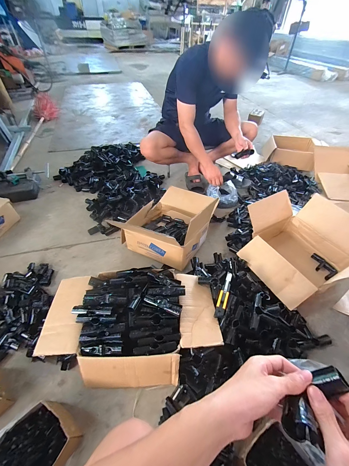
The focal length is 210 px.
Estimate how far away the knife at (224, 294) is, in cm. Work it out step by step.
Edge pixels: (228, 271), (217, 318)
Real span parallel to the image plane: about 17.8 cm
Span in the image = sqrt((228 - 217)^2 + (318 - 271)^2) = 48 px
Distance from the camera = focal length * real span / span in the image = 210 * 17.8 / 48 = 77.9 cm
